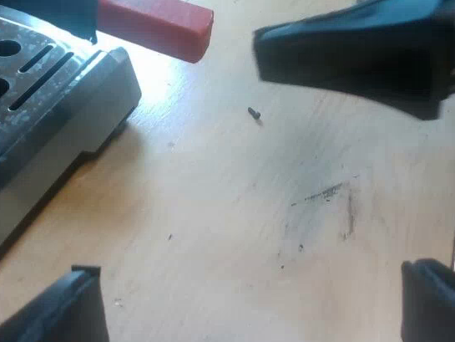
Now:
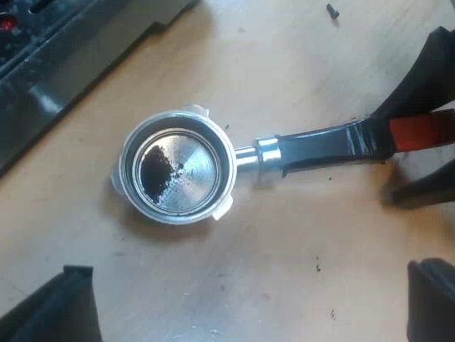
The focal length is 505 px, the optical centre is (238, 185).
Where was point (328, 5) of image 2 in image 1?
[249, 108]
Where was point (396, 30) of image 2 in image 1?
[316, 119]
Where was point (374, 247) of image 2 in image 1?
[342, 329]
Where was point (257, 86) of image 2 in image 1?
[195, 192]
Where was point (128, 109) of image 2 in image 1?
[67, 240]
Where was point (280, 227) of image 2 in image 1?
[241, 327]
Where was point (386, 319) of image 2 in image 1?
out of view
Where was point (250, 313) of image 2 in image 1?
out of view
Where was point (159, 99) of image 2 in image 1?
[97, 224]
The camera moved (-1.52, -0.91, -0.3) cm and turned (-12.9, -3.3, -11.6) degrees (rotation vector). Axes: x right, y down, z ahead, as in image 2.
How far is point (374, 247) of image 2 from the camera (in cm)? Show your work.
In image 1: (342, 329)
Lens distortion: small
With the camera's turn undone = (342, 329) rotated by (12.9, 3.3, 11.6) degrees = (349, 233)
Disparity in x = 349 - 374 = -25 px
Pixels from centre = 349 - 238 = 111 px
Depth = (focal length × move right - pixels from centre × move ahead) / disparity = (505 × (-1.52) - 111 × (-0.3)) / (-25) = (-767.6 - (-33.3)) / (-25) = -734.3 / (-25) = 29.4 cm
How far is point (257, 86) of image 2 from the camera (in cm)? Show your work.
In image 1: (195, 192)
Lens distortion: small
With the camera's turn undone = (195, 192) rotated by (12.9, 3.3, 11.6) degrees = (235, 71)
Disparity in x = 235 - 257 = -22 px
Pixels from centre = 235 - 238 = -3 px
Depth = (focal length × move right - pixels from centre × move ahead) / disparity = (505 × (-1.52) - (-3) × (-0.3)) / (-22) = (-767.6 - 0.9) / (-22) = -768.5 / (-22) = 34.9 cm
